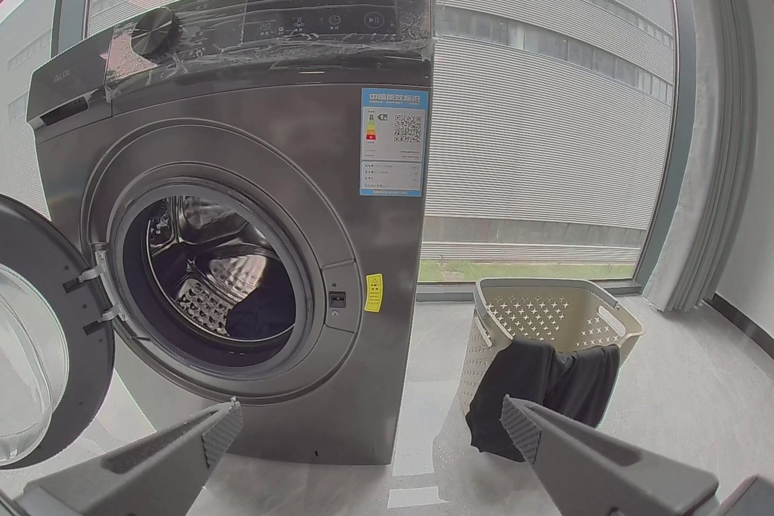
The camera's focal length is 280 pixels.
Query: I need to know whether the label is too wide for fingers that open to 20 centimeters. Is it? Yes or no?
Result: No.
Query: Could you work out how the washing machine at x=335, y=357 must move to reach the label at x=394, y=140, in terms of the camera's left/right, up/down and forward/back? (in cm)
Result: Right 7.3 centimeters; up 26.3 centimeters; back 13.4 centimeters.
